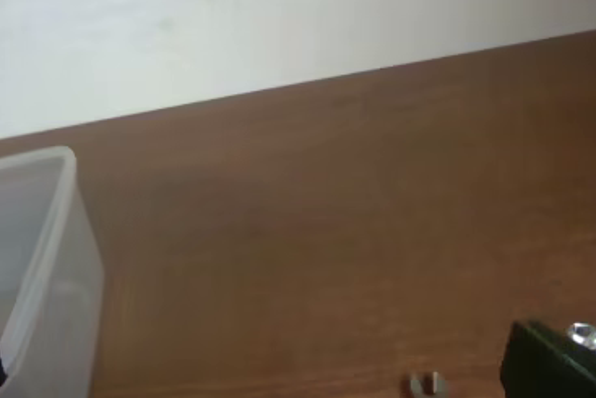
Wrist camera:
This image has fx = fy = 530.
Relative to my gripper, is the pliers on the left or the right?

Right

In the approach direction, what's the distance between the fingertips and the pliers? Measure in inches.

4.5 inches

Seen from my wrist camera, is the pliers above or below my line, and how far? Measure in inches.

5.6 inches down

